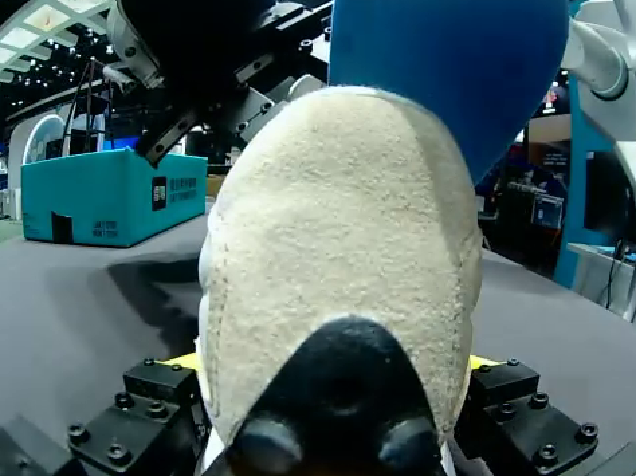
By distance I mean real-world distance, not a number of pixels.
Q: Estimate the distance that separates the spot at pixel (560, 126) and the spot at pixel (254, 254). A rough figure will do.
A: 148 inches
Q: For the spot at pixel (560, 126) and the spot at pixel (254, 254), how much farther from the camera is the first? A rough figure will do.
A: 84 inches
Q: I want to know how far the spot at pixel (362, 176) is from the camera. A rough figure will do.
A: 3 inches
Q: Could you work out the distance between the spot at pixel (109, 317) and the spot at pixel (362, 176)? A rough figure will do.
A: 8 inches
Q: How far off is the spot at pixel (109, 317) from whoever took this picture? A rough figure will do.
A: 7 inches
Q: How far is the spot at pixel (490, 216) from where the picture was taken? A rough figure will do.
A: 104 inches
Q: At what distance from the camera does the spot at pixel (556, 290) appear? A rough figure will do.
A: 11 inches
